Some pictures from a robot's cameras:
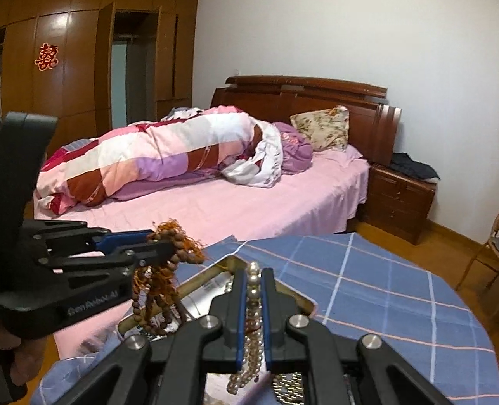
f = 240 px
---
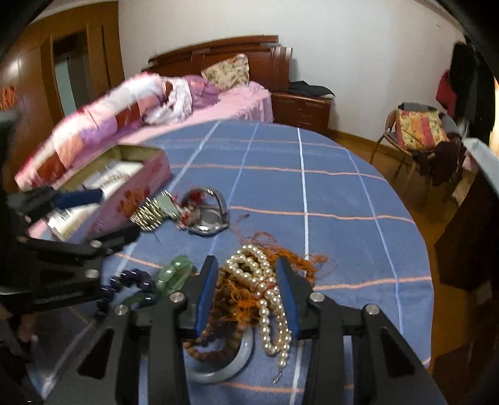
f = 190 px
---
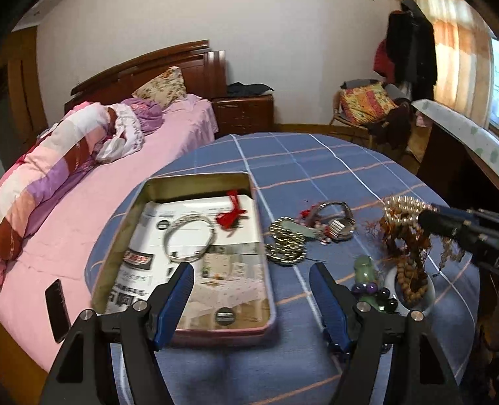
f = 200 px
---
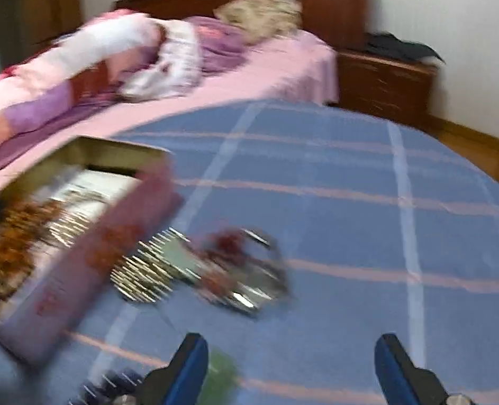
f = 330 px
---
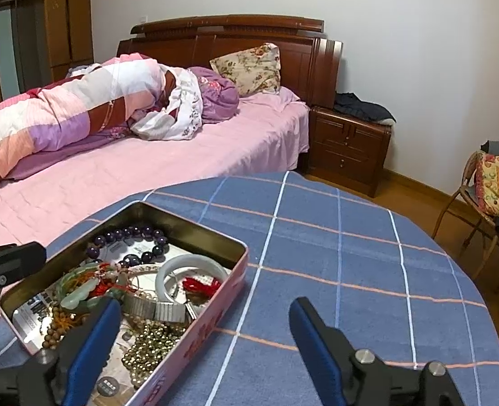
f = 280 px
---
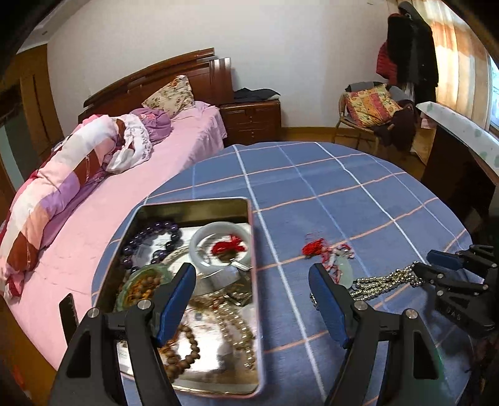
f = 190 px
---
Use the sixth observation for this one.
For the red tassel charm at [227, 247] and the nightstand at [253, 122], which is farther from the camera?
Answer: The nightstand.
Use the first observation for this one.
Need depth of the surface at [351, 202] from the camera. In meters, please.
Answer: Approx. 1.39m.
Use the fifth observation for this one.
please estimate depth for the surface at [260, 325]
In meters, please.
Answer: Approx. 0.24m.
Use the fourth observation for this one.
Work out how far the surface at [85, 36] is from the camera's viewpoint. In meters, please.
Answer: Approx. 0.88m.
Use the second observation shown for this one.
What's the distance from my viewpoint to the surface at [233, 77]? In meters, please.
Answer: Approx. 1.40m.
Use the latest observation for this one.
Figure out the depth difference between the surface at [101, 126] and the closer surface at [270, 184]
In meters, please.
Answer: Approx. 0.37m.
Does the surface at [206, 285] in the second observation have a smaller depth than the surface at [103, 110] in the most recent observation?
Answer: Yes.
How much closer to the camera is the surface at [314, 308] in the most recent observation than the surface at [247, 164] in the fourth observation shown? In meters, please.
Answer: 0.16m.
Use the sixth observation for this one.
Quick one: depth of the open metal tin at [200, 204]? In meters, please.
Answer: Approx. 0.23m.
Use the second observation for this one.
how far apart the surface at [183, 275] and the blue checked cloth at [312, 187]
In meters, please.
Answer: Approx. 0.19m.
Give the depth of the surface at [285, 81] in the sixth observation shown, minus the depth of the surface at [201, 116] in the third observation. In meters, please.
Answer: 0.33m.
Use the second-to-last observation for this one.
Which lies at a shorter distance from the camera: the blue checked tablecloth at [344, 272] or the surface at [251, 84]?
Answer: The blue checked tablecloth at [344, 272].
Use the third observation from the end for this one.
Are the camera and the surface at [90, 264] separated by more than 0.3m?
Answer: No.
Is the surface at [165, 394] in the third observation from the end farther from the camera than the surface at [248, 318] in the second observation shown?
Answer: No.
